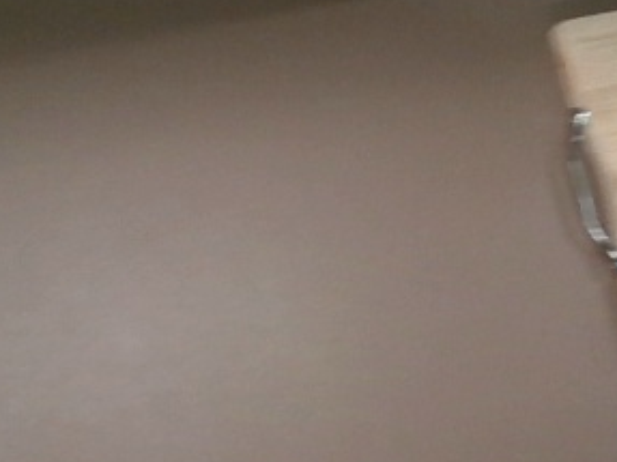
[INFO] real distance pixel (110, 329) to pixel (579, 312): 310 mm
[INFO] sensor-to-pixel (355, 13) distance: 586 mm
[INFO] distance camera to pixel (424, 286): 550 mm
